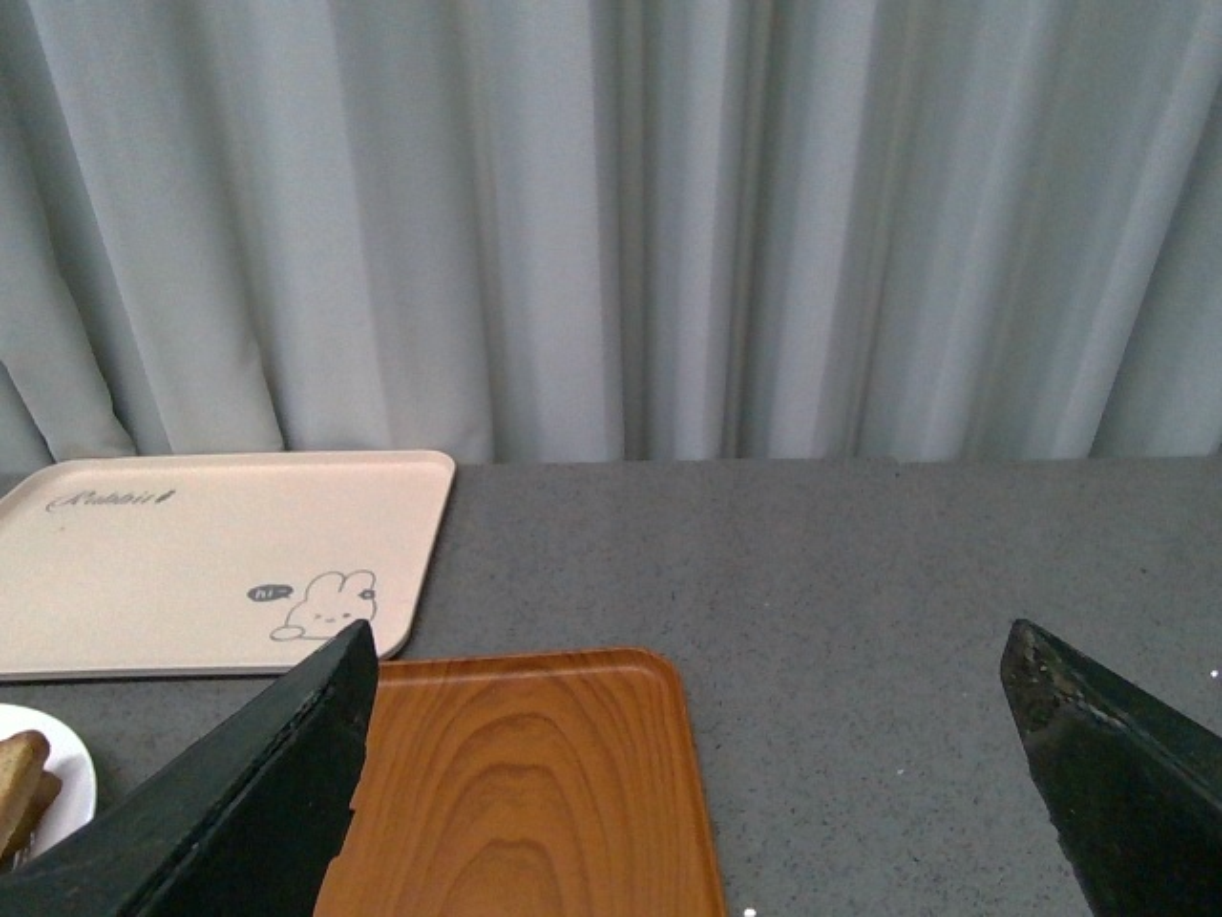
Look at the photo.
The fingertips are 285 mm off the table.
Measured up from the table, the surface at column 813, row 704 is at 0 mm.
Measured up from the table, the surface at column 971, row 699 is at 0 mm.
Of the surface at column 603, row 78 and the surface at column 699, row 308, the surface at column 699, row 308 is lower.
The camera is 355 mm above the table.
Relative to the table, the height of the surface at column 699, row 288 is 163 mm.
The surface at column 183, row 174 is 268 mm above the table.
